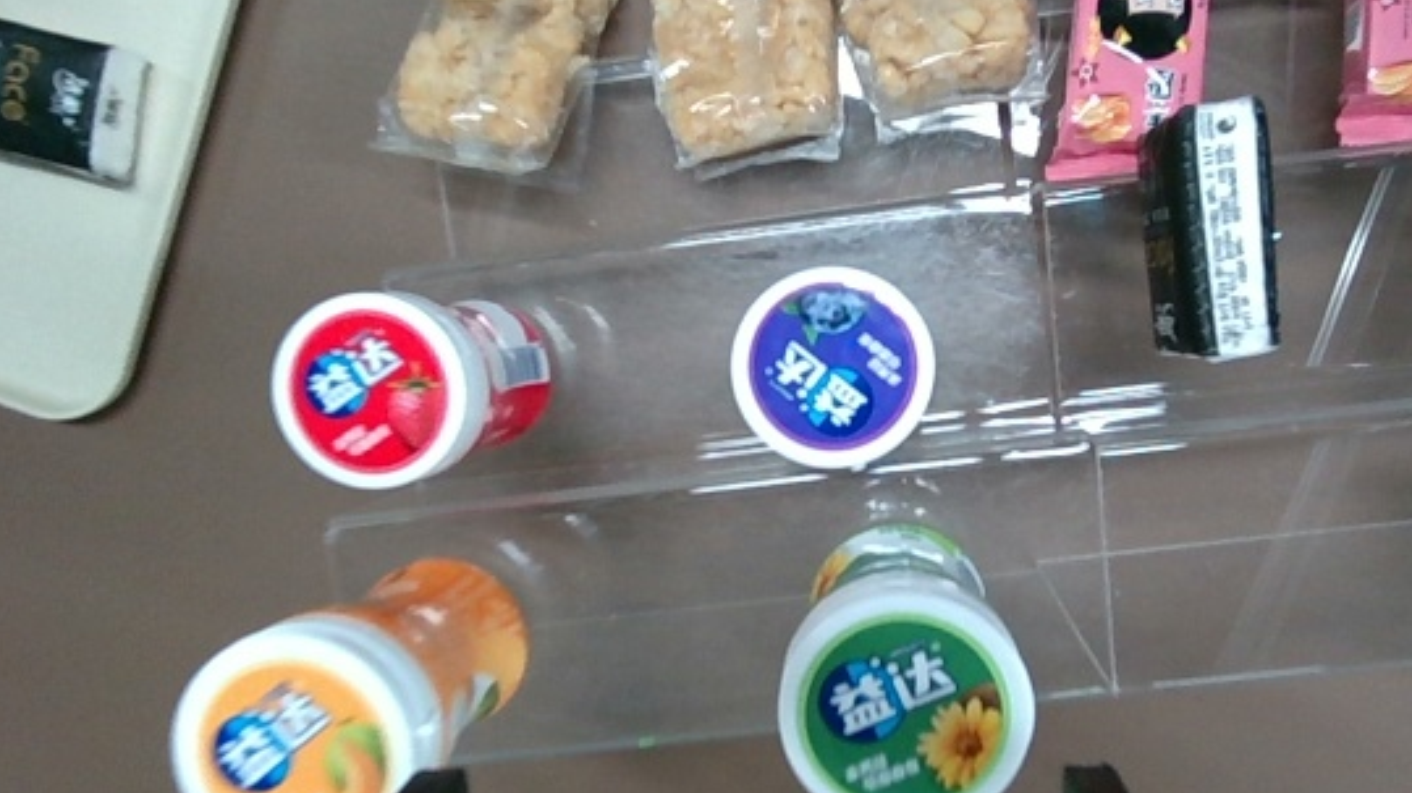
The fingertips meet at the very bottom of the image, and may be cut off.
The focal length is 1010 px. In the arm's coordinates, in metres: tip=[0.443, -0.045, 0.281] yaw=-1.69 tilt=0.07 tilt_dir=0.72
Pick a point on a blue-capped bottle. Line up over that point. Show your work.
Blue-capped bottle: pixel (834, 365)
Spot straight below the gripper: (810, 658)
Offset right in the image ≈ 0.003 m
Offset up in the image ≈ 0.061 m
Image right, in the arm's axes = (cos(yaw), sin(yaw)) = (cos(-1.69), sin(-1.69)) = (-0.119, -0.993)
Image up, in the arm's axes = (-sin(yaw), cos(yaw)) = (0.993, -0.119)
Move = offset right × image right + offset up × image up = 0.003 × (-0.119, -0.993) + 0.061 × (0.993, -0.119) = (0.060, -0.010) m
Target = tip + move = (0.443, -0.045) + (0.060, -0.010) = (0.503, -0.055) m
Length of the move = √(0.060² + (-0.010)²) = 0.061 m
Already lined up (within 0.02 m)? 0.061 ≥ 0.02, so no
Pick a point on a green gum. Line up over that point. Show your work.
Green gum: pixel (907, 713)
Spot straight below the gripper: (810, 658)
Offset right in the image ≈ 0.021 m
Offset up in the image ≈ -0.013 m
Image right, in the arm's axes = (cos(yaw), sin(yaw)) = (cos(-1.69), sin(-1.69)) = (-0.119, -0.993)
Image up, in the arm's axes = (-sin(yaw), cos(yaw)) = (0.993, -0.119)
Move = offset right × image right + offset up × image up = 0.021 × (-0.119, -0.993) + (-0.013) × (0.993, -0.119) = (-0.015, -0.019) m
Target = tip + move = (0.443, -0.045) + (-0.015, -0.019) = (0.428, -0.064) m
Length of the move = √((-0.015)² + (-0.019)²) = 0.024 m
Already lined up (within 0.02 m)? 0.024 ≥ 0.02, so no
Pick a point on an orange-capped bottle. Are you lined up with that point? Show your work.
Orange-capped bottle: pixel (297, 734)
Spot straight below the gripper: (810, 658)
Offset right in the image ≈ -0.113 m
Offset up in the image ≈ -0.016 m
Image right, in the arm's axes = (cos(yaw), sin(yaw)) = (cos(-1.69), sin(-1.69)) = (-0.119, -0.993)
Image up, in the arm's axes = (-sin(yaw), cos(yaw)) = (0.993, -0.119)
Move = offset right × image right + offset up × image up = -0.113 × (-0.119, -0.993) + (-0.016) × (0.993, -0.119) = (-0.002, 0.114) m
Target = tip + move = (0.443, -0.045) + (-0.002, 0.114) = (0.441, 0.069) m
Length of the move = √((-0.002)² + 0.114²) = 0.114 m
Lined up (within 0.02 m)? 0.114 ≥ 0.02, so no
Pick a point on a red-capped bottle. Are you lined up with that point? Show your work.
Red-capped bottle: pixel (383, 386)
Spot straight below the gripper: (810, 658)
Offset right in the image ≈ -0.121 m
Offset up in the image ≈ 0.058 m
Image right, in the arm's axes = (cos(yaw), sin(yaw)) = (cos(-1.69), sin(-1.69)) = (-0.119, -0.993)
Image up, in the arm's axes = (-sin(yaw), cos(yaw)) = (0.993, -0.119)
Move = offset right × image right + offset up × image up = -0.121 × (-0.119, -0.993) + 0.058 × (0.993, -0.119) = (0.072, 0.113) m
Target = tip + move = (0.443, -0.045) + (0.072, 0.113) = (0.515, 0.068) m
Length of the move = √(0.072² + 0.113²) = 0.134 m
Lined up (within 0.02 m)? 0.134 ≥ 0.02, so no
